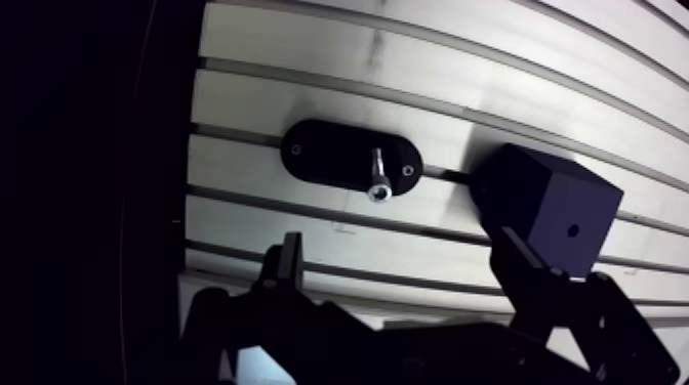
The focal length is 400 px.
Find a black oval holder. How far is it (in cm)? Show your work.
Position in the image: (318, 159)
Edge pixels: (280, 145), (423, 175)
Size in pixels = √((423 − 280)² + (175 − 145)²) = 146 px
Real size ≈ 10.6 cm
Depth = focal length × real size / size in pixels = 400 × 10.6 / 146 = 29.0 cm
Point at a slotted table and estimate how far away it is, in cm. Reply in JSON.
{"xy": [409, 62], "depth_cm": 26.4}
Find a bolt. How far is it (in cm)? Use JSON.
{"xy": [378, 176], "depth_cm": 25.0}
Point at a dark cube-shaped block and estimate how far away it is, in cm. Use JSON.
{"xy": [559, 205], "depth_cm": 23.0}
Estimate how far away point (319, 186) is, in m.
0.30
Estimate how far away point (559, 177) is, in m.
0.22
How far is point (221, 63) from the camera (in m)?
0.27
